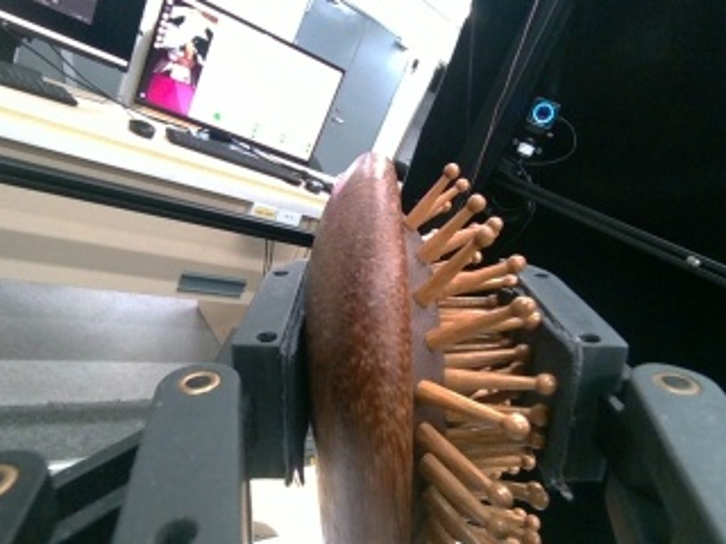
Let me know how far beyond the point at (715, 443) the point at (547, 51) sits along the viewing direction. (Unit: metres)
1.24 m
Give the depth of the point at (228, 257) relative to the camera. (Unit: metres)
1.50 m
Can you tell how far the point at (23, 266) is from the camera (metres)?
1.21 m
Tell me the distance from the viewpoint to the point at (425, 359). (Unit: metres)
0.09 m
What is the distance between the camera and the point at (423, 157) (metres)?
1.38 m
